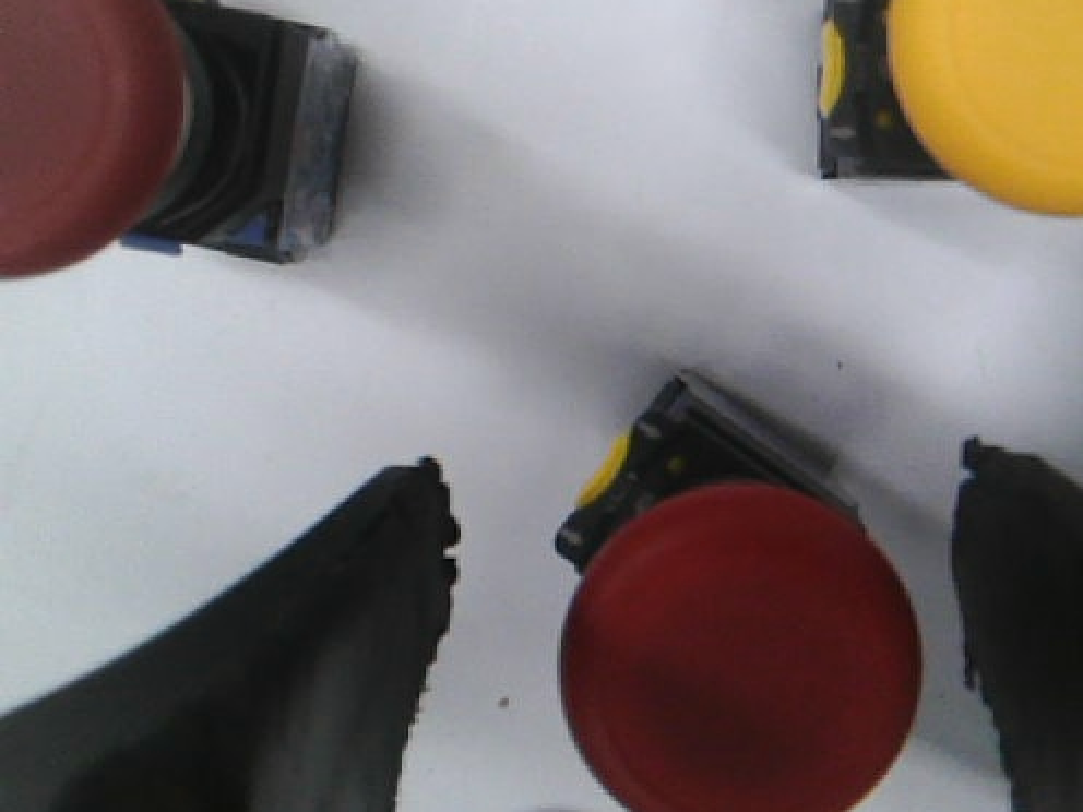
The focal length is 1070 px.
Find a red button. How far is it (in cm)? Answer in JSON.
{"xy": [745, 653], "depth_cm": 11.1}
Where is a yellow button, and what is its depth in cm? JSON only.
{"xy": [1079, 20], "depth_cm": 10.8}
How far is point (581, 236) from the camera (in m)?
0.183
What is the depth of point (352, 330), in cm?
18.2
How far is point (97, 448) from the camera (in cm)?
18.2
